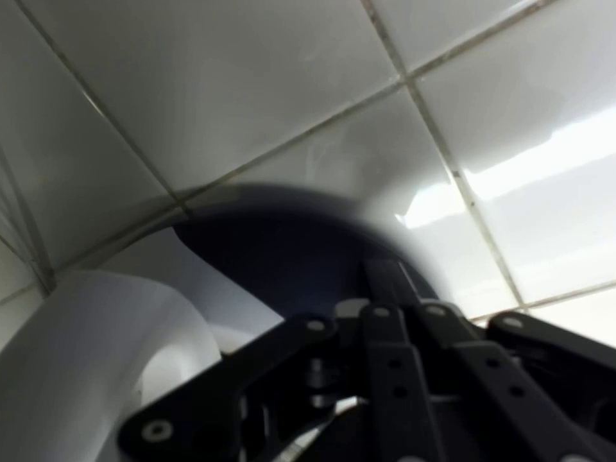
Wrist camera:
If you measured straight from the surface at x=362, y=39 to the surface at x=126, y=145 with a ruler, what would you get in mm? Tell me briefly.
=> ~109 mm
Assess if the surface at x=126, y=145 is at a larger distance from the camera than the surface at x=362, y=39.
=> Yes
depth of the surface at x=123, y=97
[mm] Tell me briefly.
=> Around 187 mm.
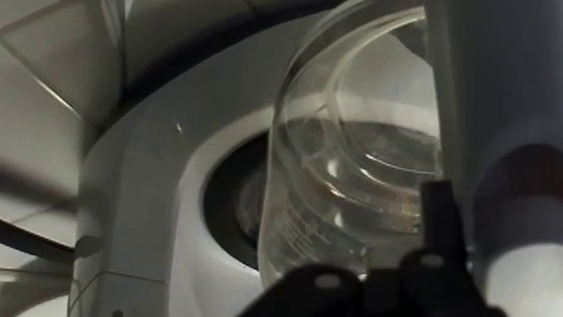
If you measured straight from the surface at x=552, y=98 to the surface at x=117, y=185 with a ruler, what would you get in mm? Tell me briefly.
=> ~228 mm
Assess if the surface at x=73, y=17 is at a larger distance from the camera than the surface at x=536, y=5.
=> Yes
depth of the surface at x=457, y=243
[mm] Tell me briefly.
=> Around 133 mm.
